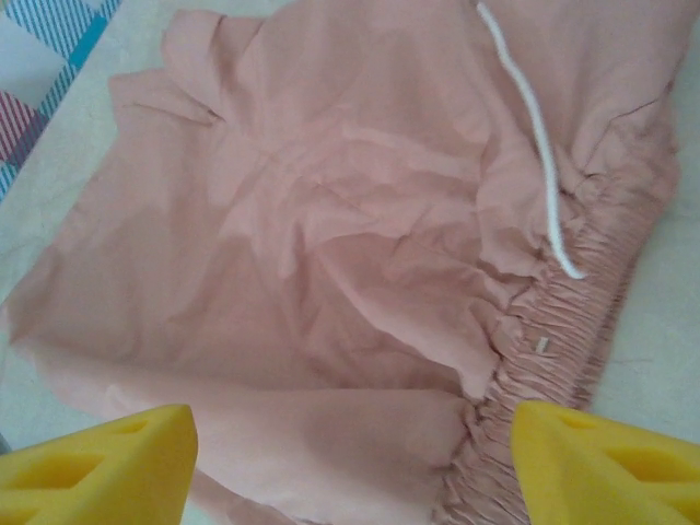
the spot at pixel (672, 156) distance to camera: 212 mm
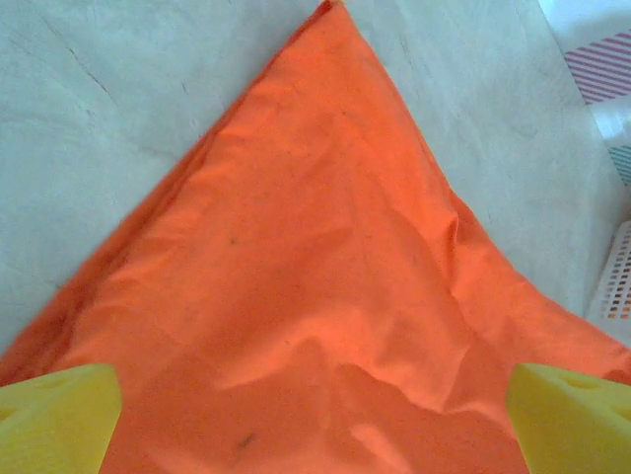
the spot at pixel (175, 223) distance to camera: 200 mm
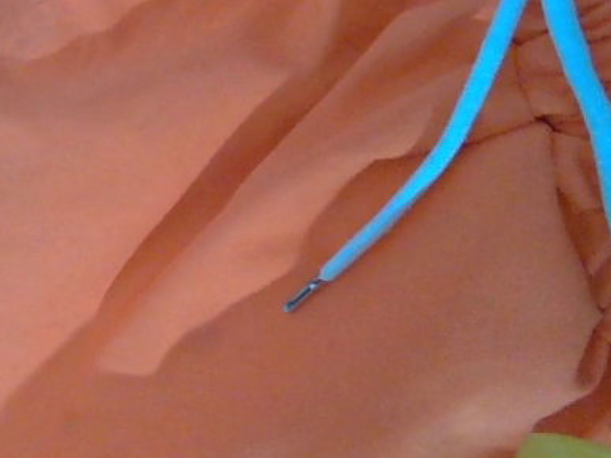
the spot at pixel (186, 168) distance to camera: 182 mm
